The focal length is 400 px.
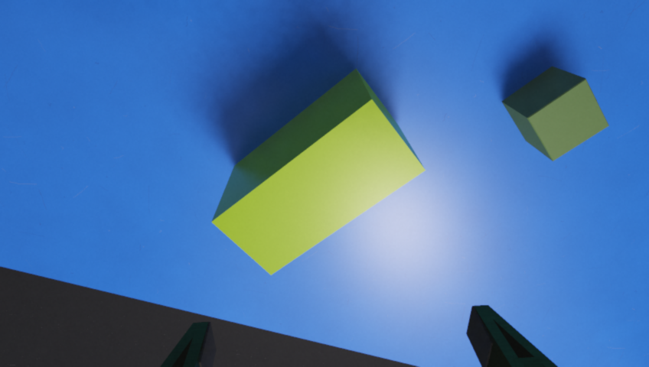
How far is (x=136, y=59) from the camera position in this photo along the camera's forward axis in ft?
0.787

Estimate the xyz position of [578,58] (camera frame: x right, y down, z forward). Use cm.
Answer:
(15.7, -7.7, 24.8)

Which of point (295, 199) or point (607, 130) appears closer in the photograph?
point (295, 199)

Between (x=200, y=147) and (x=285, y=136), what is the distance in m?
0.065

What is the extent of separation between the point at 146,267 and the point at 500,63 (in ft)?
0.953

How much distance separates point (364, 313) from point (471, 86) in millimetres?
201

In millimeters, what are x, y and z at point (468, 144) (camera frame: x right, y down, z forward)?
(98, -26, 272)

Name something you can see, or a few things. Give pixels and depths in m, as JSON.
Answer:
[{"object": "block", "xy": [315, 175], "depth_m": 0.200}]

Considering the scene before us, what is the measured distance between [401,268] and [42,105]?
10.76 inches

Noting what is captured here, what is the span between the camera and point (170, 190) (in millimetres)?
281

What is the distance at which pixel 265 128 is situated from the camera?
262 mm

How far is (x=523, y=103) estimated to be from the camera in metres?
0.241

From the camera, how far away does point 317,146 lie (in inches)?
7.59

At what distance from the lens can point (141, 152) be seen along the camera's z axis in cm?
26.7

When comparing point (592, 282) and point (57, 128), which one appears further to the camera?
point (592, 282)

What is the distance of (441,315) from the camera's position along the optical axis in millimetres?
343

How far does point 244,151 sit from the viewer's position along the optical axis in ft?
0.882
